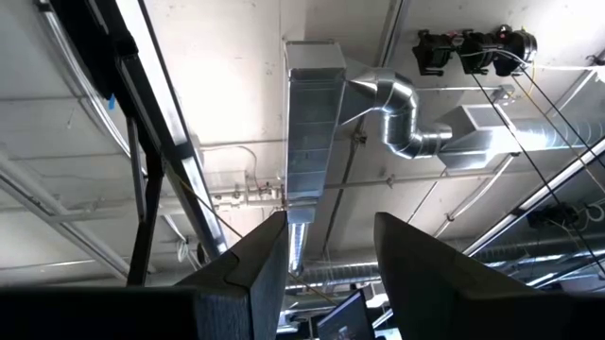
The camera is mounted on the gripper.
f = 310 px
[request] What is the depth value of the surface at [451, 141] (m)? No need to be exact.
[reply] 1.8 m.
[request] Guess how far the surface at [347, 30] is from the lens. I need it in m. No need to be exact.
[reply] 1.5 m.
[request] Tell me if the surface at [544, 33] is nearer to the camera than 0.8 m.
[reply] Nope.
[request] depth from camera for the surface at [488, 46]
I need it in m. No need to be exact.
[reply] 1.5 m.
